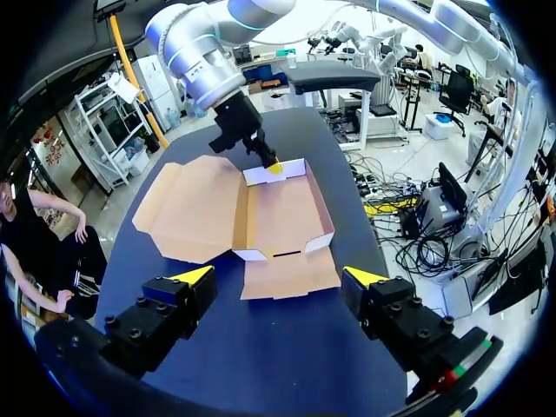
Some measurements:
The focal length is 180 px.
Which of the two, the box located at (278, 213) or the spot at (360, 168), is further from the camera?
spot at (360, 168)
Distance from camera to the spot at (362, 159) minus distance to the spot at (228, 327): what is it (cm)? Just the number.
131.3
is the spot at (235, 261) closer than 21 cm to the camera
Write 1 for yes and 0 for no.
0
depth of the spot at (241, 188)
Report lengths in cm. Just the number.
35.8
